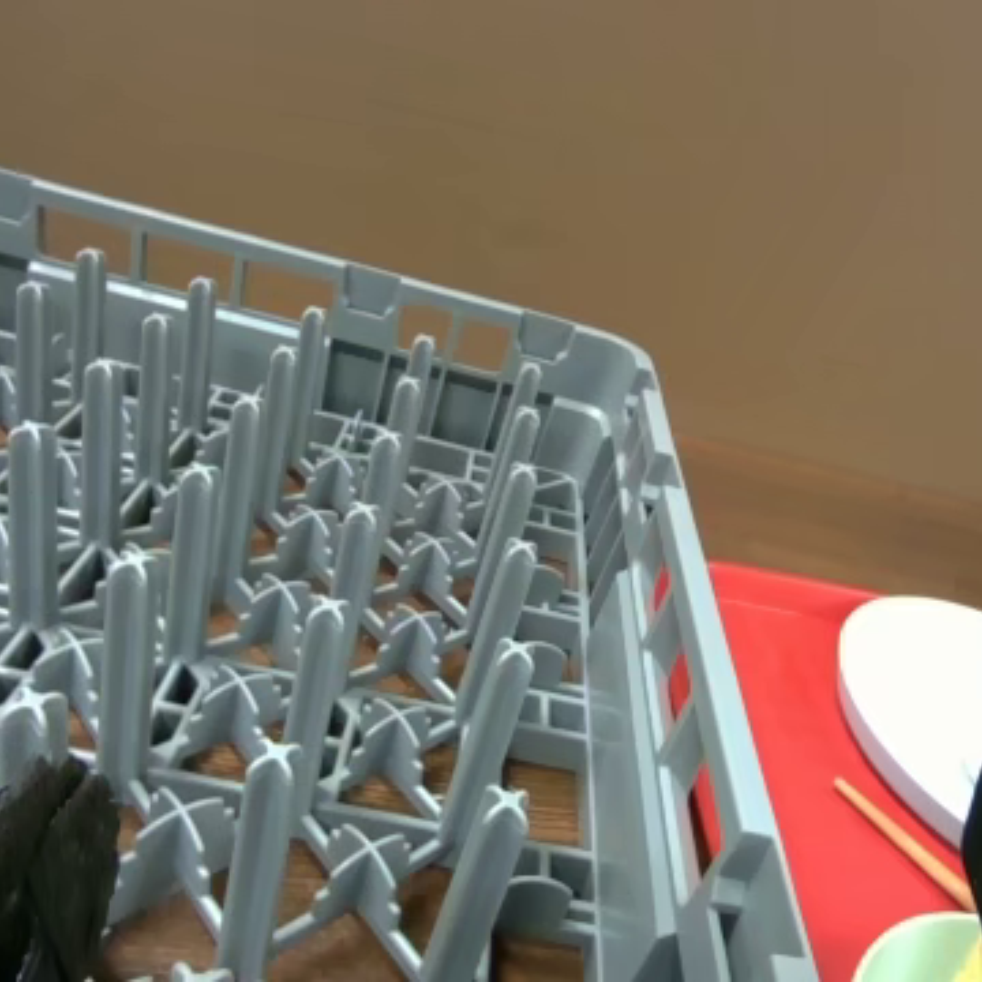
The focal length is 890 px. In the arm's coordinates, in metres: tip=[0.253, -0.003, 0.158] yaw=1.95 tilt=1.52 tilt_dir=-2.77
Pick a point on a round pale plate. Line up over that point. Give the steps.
Round pale plate: at (966, 691)
Going straight down, the gripper lands: below the image
Gap right in the image ≈ 0.270 m
Gap up in the image ≈ 0.275 m
Image right, in the arm's axes = (cos(yaw), sin(yaw)) = (cos(1.95), sin(1.95)) = (-0.370, 0.929)
Image up, in the arm's axes = (-sin(yaw), cos(yaw)) = (-0.929, -0.370)
Move = gap right × image right + gap up × image up = 0.270 × (-0.370, 0.929) + 0.275 × (-0.929, -0.370) = (-0.355, 0.149) m
Goal = tip + move = (0.253, -0.003) + (-0.355, 0.149) = (-0.102, 0.146) m
Distance to move = √((-0.355)² + 0.149²) = 0.385 m
Already lined up (within 0.02 m)? 0.385 ≥ 0.02, so no
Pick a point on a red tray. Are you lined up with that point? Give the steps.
Red tray: at (863, 887)
Going straight down, the gripper lands: below the image
Gap right in the image ≈ 0.171 m
Gap up in the image ≈ 0.146 m
Image right, in the arm's axes = (cos(yaw), sin(yaw)) = (cos(1.95), sin(1.95)) = (-0.370, 0.929)
Image up, in the arm's axes = (-sin(yaw), cos(yaw)) = (-0.929, -0.370)
Move = gap right × image right + gap up × image up = 0.171 × (-0.370, 0.929) + 0.146 × (-0.929, -0.370) = (-0.199, 0.105) m
Goal = tip + move = (0.253, -0.003) + (-0.199, 0.105) = (0.054, 0.102) m
Distance to move = √((-0.199)² + 0.105²) = 0.225 m
Lined up (within 0.02 m)? 0.225 ≥ 0.02, so no
